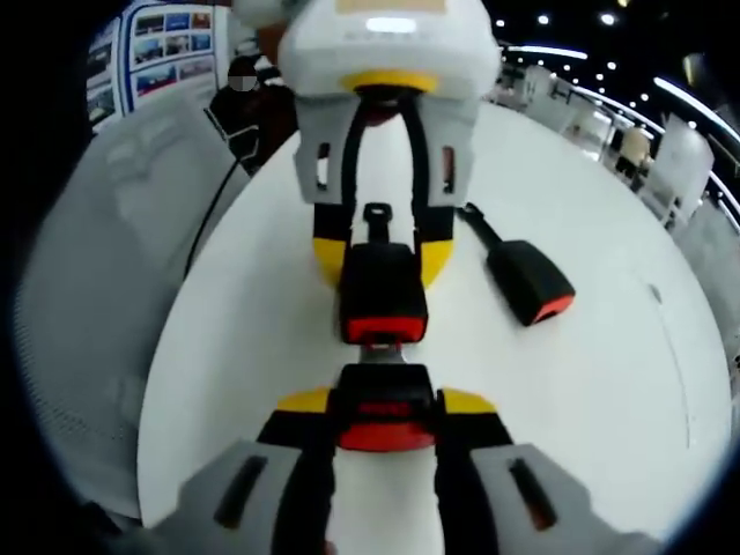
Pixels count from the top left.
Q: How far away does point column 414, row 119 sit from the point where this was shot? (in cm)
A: About 10 centimeters from the camera.
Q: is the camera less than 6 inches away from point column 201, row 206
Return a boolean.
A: false
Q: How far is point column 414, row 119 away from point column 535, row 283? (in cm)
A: I get 13 centimeters.
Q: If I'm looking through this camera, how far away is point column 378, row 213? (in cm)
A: It's 23 centimeters away.
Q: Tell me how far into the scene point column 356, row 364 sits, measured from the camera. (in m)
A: Looks like 0.12 meters.
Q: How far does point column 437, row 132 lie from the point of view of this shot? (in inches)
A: 4 inches.
